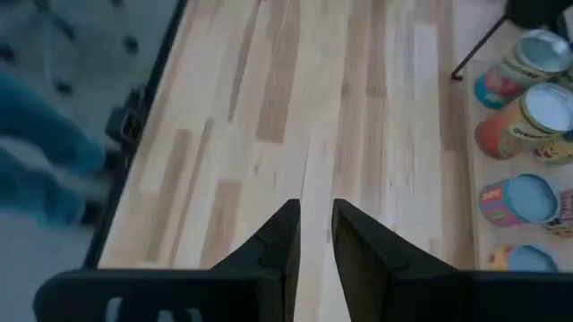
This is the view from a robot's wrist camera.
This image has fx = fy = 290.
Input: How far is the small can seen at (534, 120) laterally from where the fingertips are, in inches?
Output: 11.0 in to the right.
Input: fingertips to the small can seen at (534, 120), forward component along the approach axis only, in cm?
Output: 24.8 cm.
